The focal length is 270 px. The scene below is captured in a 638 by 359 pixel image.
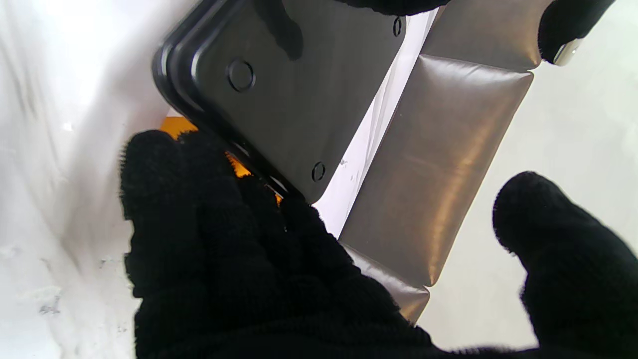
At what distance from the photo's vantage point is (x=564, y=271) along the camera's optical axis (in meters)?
0.073

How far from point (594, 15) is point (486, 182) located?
0.349 metres

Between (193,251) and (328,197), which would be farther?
(328,197)

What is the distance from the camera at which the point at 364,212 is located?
0.510 metres

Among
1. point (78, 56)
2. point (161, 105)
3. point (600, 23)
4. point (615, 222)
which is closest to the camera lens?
point (78, 56)

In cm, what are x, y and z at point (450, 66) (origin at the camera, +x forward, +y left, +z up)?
(49.1, -24.1, 20.7)

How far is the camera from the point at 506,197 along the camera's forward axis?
0.096m

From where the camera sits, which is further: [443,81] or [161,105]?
[443,81]

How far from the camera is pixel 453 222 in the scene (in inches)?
16.85

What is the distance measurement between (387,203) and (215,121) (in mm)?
420

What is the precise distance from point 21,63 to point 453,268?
1.601 ft

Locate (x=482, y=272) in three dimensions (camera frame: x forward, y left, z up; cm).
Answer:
(39.6, -24.1, -13.4)

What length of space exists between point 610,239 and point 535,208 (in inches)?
0.75

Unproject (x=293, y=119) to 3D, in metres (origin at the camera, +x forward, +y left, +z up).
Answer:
(0.142, 0.012, 0.032)

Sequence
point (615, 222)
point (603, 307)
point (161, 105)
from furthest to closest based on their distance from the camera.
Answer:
point (615, 222) > point (161, 105) > point (603, 307)

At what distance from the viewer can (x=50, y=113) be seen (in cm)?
13.2

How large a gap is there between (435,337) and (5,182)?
48.8 cm

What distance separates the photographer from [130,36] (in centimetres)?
14.7

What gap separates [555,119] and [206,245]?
511 mm

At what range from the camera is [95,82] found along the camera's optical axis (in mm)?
142

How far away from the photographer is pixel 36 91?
0.411 ft

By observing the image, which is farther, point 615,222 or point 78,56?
point 615,222

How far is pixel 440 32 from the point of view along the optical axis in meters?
0.518
